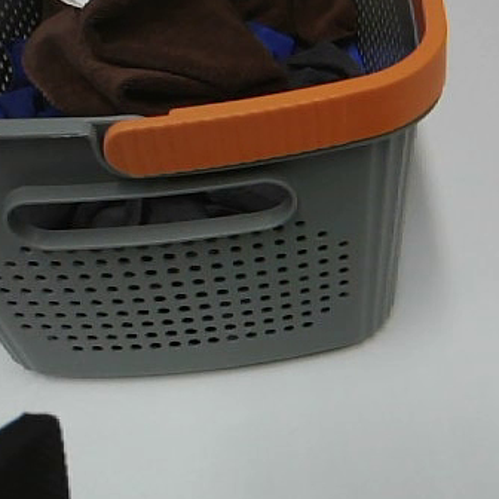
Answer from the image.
Aligning with the towel at (x=180, y=34). Lateral correction? Vertical correction (centimeters)? left by 8.2 cm, up by 5.0 cm
How far should the end effector advance along its axis to be level with the grey basket at (x=186, y=290) (centimeters)? 23.1 cm
how far is the towel at (x=180, y=34) in front of gripper along the direction its pointing
[centimeters] 34.2 cm
Checking alignment with the grey basket at (x=186, y=290): does the arm go left or right? left
